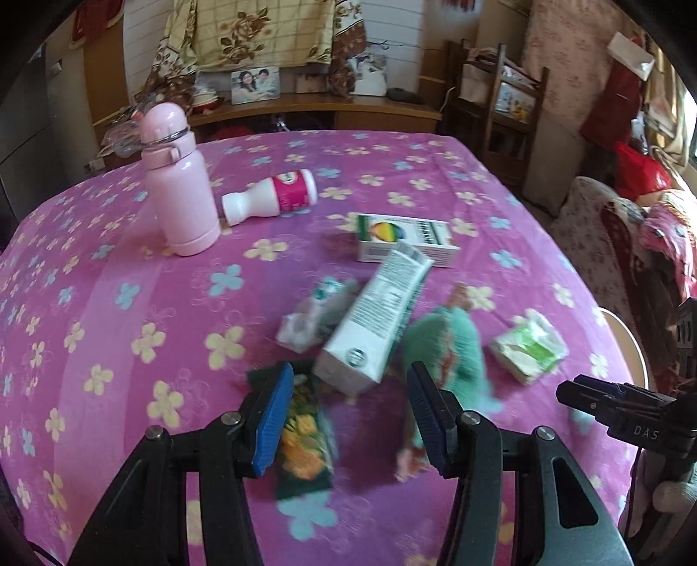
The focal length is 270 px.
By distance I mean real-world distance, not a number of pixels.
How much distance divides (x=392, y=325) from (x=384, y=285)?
3.0 cm

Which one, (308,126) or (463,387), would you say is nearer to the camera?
(463,387)

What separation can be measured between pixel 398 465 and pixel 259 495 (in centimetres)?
9.3

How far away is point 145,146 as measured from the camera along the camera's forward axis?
16.0 cm

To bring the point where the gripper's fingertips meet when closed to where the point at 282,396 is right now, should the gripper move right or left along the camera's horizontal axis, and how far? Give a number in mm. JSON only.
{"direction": "left", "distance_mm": 25}

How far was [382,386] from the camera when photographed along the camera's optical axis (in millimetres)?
189

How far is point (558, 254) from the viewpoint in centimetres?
32.1

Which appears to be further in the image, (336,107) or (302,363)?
(336,107)

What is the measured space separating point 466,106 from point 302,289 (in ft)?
4.87

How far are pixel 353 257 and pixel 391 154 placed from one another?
328 mm

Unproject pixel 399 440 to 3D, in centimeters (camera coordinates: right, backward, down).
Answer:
(3.6, -16.5, 9.8)

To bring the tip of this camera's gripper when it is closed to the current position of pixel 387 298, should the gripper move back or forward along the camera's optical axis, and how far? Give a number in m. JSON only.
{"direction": "forward", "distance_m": 0.043}

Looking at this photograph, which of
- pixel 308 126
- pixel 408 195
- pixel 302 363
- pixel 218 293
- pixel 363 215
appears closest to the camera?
pixel 302 363

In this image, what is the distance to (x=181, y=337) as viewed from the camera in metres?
0.20

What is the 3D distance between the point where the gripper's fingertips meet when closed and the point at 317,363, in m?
0.04

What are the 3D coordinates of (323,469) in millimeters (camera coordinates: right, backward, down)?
(-15, -137, 103)

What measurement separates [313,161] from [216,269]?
0.933 ft

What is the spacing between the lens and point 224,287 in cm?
23.7

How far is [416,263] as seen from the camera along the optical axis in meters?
0.20

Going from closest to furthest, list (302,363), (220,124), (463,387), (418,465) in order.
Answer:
(418,465) → (463,387) → (302,363) → (220,124)

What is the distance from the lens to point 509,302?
0.25 metres

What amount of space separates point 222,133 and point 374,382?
1.42 metres

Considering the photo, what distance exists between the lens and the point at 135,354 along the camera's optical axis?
0.600 ft

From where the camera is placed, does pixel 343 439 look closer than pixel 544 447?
No

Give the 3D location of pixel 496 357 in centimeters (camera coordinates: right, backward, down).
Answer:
(13.2, -20.7, 5.2)

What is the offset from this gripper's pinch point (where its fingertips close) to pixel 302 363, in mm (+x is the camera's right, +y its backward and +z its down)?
(-32, -54, 11)

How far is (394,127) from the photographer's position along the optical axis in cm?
114.8
